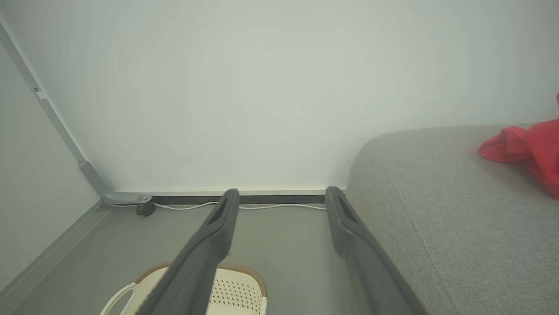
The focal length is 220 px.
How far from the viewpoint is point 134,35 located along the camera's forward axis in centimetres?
56.2

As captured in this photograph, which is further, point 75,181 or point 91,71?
point 75,181

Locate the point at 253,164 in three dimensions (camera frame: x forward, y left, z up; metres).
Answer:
(0.765, 0.088, 0.031)

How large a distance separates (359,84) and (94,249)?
1025 mm

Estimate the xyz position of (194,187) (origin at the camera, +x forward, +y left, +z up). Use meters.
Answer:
(0.862, 0.333, -0.058)

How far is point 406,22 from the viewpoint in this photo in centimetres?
48.2

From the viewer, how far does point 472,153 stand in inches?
13.19

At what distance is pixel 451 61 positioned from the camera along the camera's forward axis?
1.679ft

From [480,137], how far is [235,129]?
598 millimetres

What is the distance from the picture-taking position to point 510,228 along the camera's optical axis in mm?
217

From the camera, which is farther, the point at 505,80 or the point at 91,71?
the point at 91,71

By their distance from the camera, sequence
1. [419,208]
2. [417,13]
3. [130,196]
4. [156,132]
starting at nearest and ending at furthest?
[419,208] → [417,13] → [156,132] → [130,196]

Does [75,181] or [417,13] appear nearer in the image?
[417,13]

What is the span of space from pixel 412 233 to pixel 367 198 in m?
0.131

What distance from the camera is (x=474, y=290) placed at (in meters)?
0.192

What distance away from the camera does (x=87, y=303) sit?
1.900 ft

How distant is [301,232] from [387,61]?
54.6 centimetres

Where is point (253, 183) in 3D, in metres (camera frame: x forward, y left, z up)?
(0.818, 0.095, -0.040)

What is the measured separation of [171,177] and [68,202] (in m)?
0.353

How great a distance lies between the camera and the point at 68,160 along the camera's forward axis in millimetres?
748

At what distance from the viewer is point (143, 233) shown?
0.791m

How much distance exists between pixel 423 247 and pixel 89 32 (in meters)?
0.889

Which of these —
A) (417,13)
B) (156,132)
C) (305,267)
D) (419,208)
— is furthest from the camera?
(156,132)
